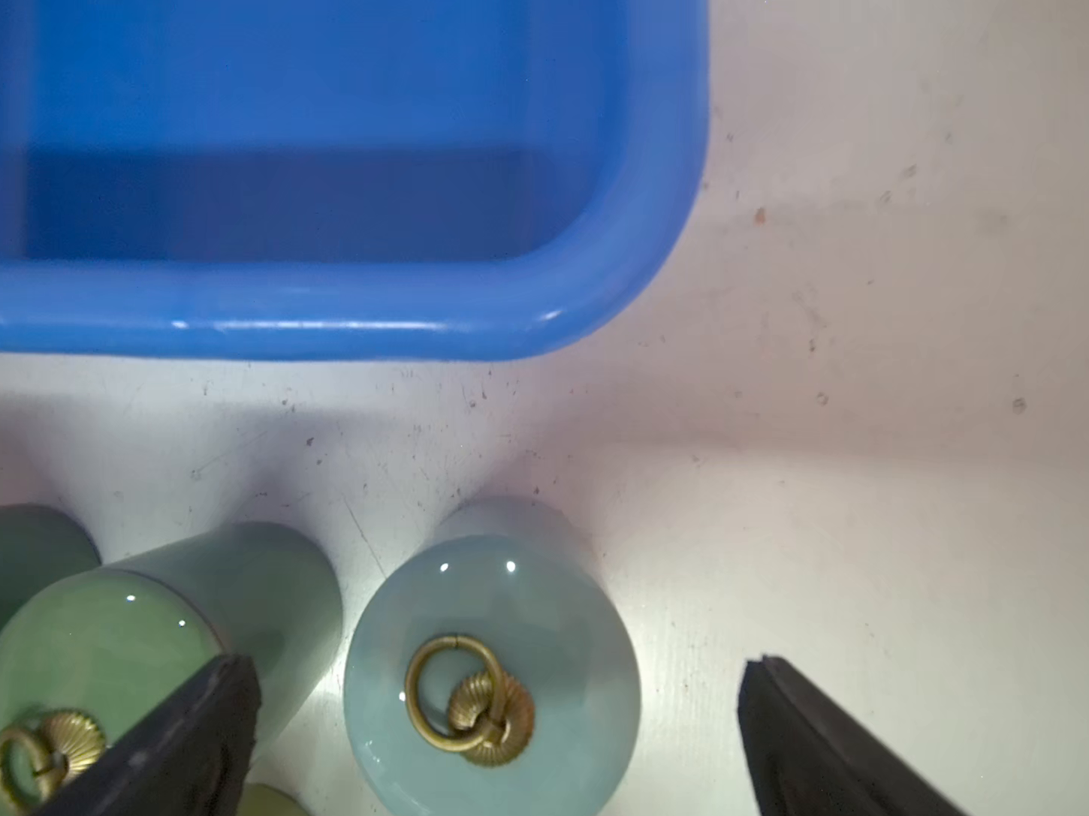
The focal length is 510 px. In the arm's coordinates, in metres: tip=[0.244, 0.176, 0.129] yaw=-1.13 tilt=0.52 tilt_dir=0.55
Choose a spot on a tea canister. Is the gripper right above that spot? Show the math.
Tea canister: pixel (553, 653)
Where the gripper would land: (521, 620)
Error right in the picture ~ 0.007 m
Error up in the picture ~ -0.008 m
Picture right, in the arm's axes = (cos(yaw), sin(yaw)) = (cos(-1.13), sin(-1.13)) = (0.427, -0.904)
Picture up, in the arm's axes = (-sin(yaw), cos(yaw)) = (0.904, 0.427)
Move = error right * picture right + error up * picture up = 0.007 * (0.427, -0.904) + (-0.008) * (0.904, 0.427) = (-0.004, -0.010) m
New position = tip + move = (0.244, 0.176) + (-0.004, -0.010) = (0.240, 0.166) m
Length of the move = sqrt((-0.004)**2 + (-0.010)**2) = 0.011 m
Lined up (within 0.02 m)? 0.011 < 0.02, so yes
